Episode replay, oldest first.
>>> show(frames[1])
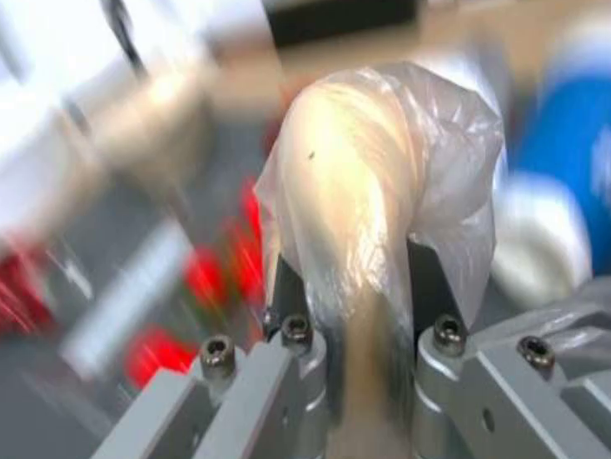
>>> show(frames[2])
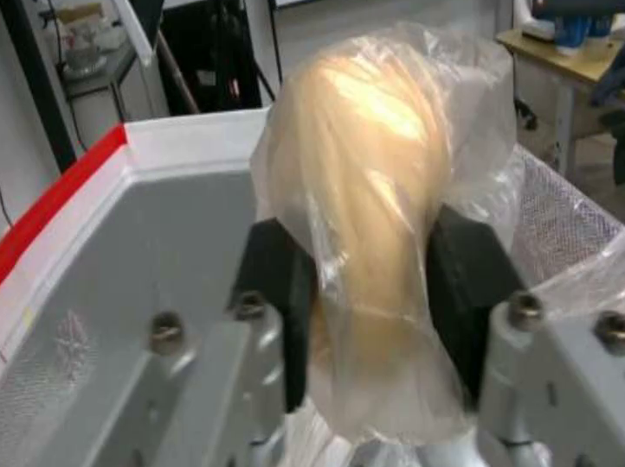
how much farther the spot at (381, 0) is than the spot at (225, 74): 56.0 cm
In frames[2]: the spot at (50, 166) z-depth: 115.3 cm
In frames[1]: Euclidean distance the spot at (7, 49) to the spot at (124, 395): 116.3 cm
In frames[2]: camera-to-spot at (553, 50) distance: 123.9 cm
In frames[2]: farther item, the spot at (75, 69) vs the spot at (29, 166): the spot at (75, 69)
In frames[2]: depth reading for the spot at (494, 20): 284.2 cm
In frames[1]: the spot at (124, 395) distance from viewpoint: 27.5 cm
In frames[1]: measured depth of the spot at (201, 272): 30.4 cm
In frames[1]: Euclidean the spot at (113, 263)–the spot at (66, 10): 78.3 cm
